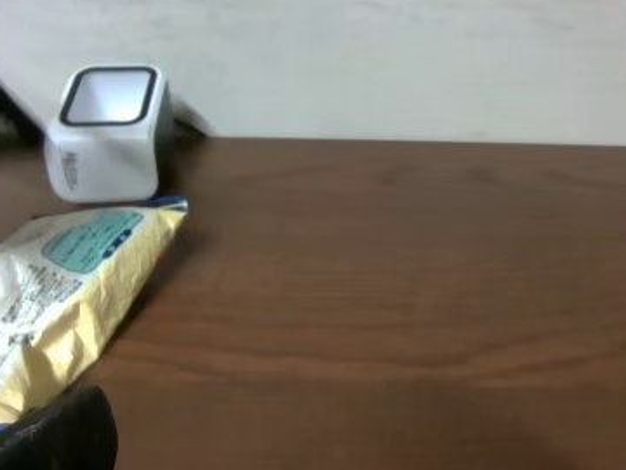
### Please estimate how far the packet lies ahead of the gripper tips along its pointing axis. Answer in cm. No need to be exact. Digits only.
17

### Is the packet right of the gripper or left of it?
left

